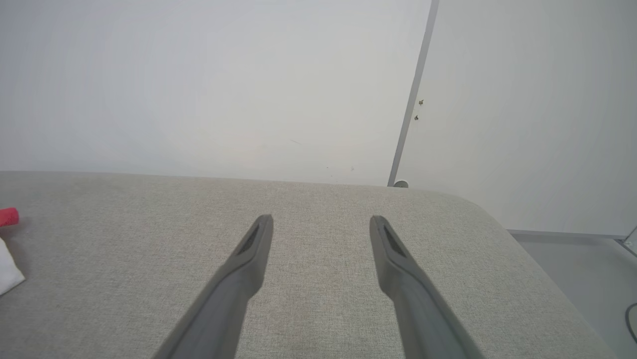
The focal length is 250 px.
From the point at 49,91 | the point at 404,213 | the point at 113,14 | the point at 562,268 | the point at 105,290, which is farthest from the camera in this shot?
the point at 562,268

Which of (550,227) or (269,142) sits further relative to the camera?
(550,227)

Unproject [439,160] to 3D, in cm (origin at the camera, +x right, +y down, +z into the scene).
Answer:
(33.5, -5.0, 67.7)

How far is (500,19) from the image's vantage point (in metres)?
0.508

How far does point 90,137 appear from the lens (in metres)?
0.573

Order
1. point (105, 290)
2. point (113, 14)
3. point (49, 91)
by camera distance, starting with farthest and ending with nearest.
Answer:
point (49, 91), point (113, 14), point (105, 290)

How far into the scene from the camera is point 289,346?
8.08 inches

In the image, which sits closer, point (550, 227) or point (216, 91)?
point (216, 91)

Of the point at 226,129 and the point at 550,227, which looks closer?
the point at 226,129

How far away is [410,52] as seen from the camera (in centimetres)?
49.2

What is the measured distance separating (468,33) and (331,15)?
0.997 feet

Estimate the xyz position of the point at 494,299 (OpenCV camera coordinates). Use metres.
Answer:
(0.194, 0.132, 0.264)

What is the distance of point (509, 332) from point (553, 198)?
74.8 cm

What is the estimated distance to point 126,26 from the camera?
46.0 centimetres

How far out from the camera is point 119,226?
0.307 m

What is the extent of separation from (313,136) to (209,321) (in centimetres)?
53.6

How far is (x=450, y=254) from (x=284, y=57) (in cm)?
45.3

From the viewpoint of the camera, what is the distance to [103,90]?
520mm

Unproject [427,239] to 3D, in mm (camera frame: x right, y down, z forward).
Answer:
(150, 83, 337)

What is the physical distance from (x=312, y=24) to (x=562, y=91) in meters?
0.633

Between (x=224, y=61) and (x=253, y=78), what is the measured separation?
64 millimetres

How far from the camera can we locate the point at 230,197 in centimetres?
38.5

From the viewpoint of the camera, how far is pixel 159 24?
0.460m
